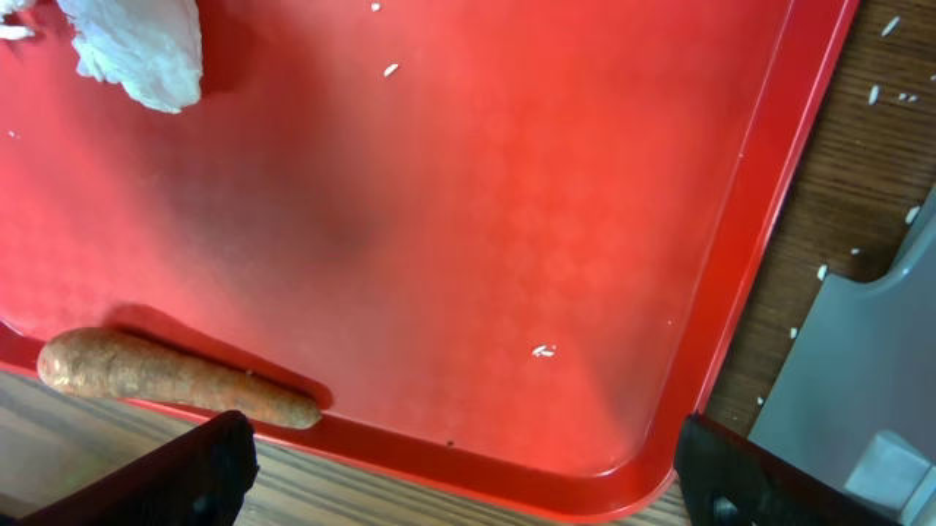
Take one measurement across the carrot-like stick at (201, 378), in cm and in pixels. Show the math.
Actual span ≈ 12.8 cm
Edge pixels: (40, 354), (296, 393)
Span in the image = sqrt((296 - 40)^2 + (393 - 354)^2) = 259 px
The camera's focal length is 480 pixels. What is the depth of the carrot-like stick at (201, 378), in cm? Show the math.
Distance from the camera = focal length * actual span / span in the image = 480 * 12.8 / 259 = 23.7 cm
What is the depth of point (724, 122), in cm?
17.9
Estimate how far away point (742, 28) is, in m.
0.17
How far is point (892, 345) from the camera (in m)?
0.15
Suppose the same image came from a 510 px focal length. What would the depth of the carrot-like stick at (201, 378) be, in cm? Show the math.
Distance from the camera = focal length * actual span / span in the image = 510 * 12.8 / 259 = 25.2 cm
